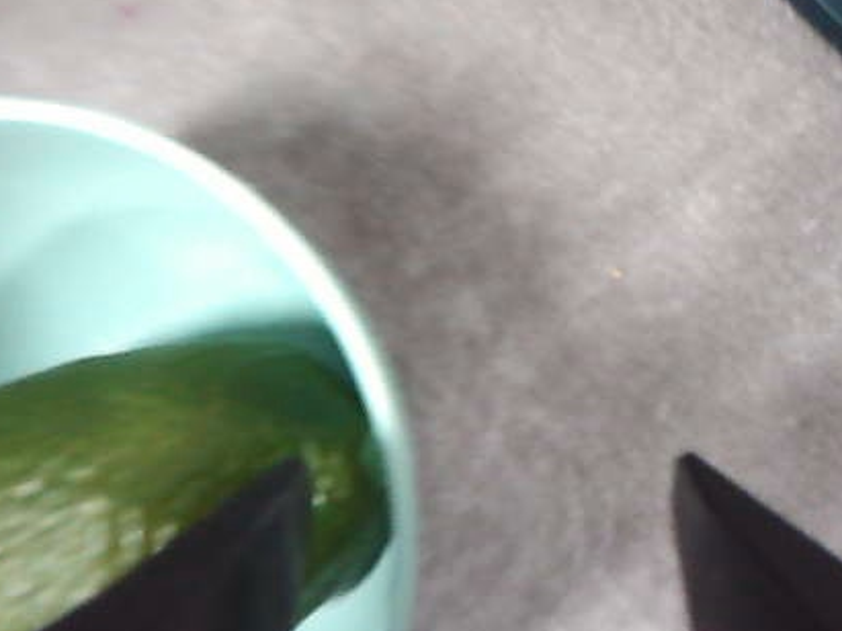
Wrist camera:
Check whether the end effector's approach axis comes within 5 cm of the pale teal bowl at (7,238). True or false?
False.
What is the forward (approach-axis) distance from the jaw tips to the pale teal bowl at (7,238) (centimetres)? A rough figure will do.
5
